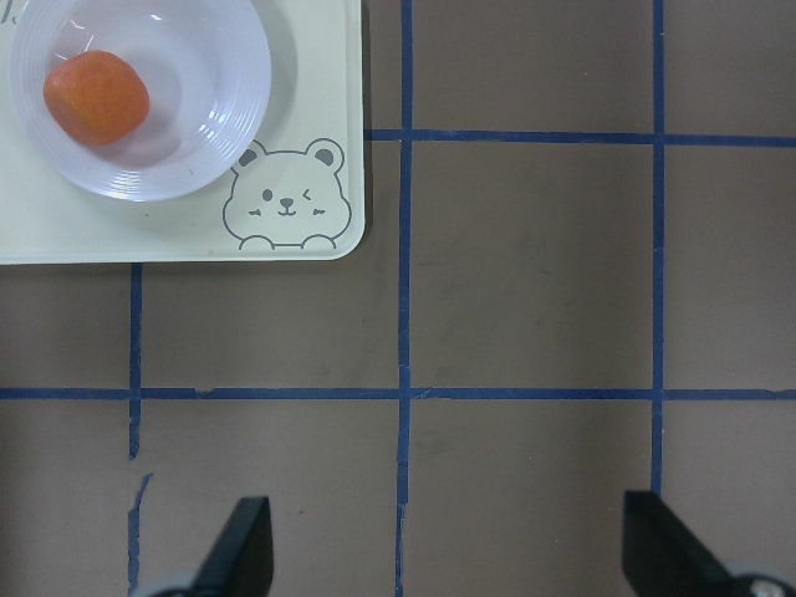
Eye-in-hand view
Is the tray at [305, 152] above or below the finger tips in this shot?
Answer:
above
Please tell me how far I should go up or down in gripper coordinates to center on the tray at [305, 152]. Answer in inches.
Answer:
5.9 up
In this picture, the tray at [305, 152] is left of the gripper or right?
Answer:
left
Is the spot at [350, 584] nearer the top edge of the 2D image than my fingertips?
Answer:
no
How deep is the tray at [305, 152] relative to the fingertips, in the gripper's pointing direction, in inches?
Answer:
15.4
